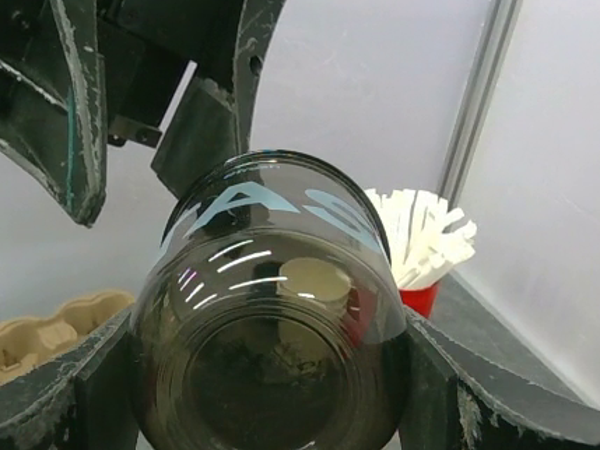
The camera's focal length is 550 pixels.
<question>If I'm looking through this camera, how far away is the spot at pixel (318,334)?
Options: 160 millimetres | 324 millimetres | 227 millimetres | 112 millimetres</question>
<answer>112 millimetres</answer>
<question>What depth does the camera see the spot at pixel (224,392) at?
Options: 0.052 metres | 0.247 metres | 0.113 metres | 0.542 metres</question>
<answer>0.113 metres</answer>
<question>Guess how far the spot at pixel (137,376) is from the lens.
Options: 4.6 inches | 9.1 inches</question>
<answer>4.6 inches</answer>
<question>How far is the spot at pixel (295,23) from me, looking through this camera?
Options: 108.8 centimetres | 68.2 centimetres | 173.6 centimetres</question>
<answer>68.2 centimetres</answer>
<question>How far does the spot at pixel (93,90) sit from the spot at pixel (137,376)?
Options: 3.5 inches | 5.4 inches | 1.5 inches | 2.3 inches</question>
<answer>3.5 inches</answer>
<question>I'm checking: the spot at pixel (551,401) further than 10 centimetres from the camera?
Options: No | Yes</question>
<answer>No</answer>
